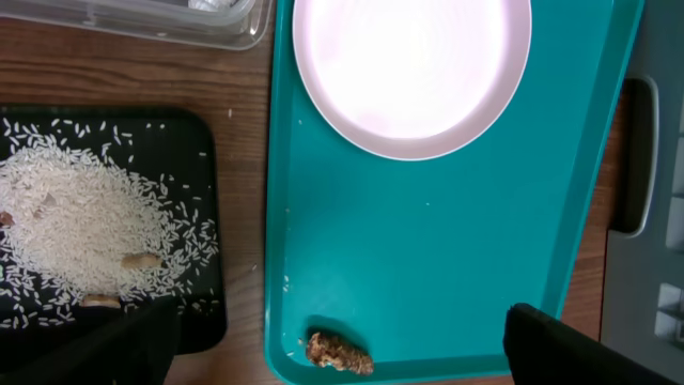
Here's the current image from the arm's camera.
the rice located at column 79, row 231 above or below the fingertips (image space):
above
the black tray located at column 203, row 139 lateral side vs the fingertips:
left
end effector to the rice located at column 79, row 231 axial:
150 millimetres
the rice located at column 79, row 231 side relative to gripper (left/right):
left
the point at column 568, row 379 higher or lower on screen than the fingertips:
lower
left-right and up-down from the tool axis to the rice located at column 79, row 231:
199 millimetres left / 68 millimetres down
